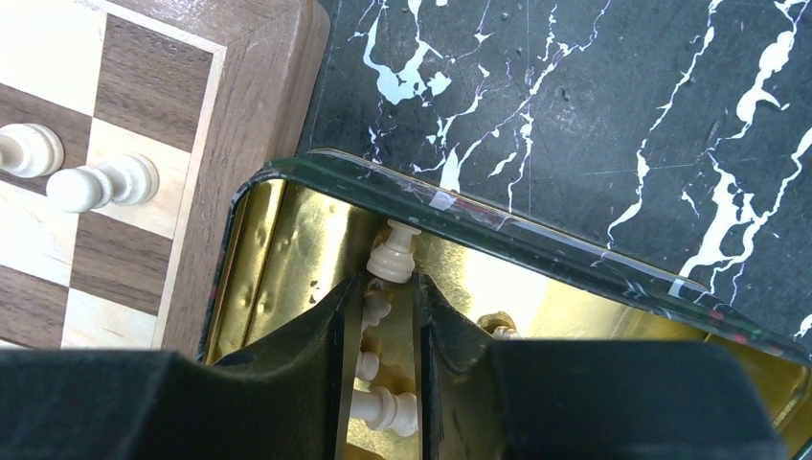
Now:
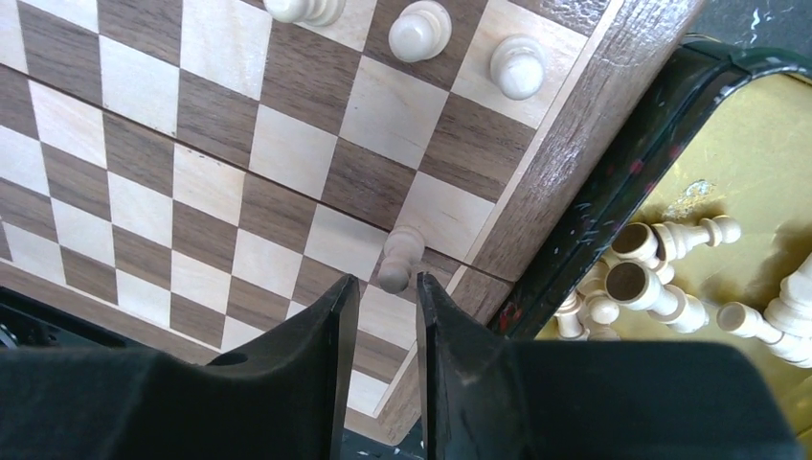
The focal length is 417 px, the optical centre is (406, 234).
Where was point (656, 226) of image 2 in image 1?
hidden
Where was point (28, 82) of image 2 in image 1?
out of view
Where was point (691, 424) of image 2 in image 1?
on the gripper
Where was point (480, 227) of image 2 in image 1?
[149, 342]
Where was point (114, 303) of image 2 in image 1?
out of view
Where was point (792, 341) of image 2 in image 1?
hidden
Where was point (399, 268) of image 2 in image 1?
hidden
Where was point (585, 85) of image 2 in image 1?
[202, 196]
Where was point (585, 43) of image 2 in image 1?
[189, 158]
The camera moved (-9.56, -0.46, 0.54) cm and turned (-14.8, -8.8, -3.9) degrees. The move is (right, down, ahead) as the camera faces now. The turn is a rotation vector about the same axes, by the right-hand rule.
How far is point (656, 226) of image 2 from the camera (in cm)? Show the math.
In image 1: hidden, so can't triangulate
Depth by eye ~ 15.6 cm
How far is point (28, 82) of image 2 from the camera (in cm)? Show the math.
In image 1: out of view, so can't triangulate
Depth by eye ~ 16.1 cm
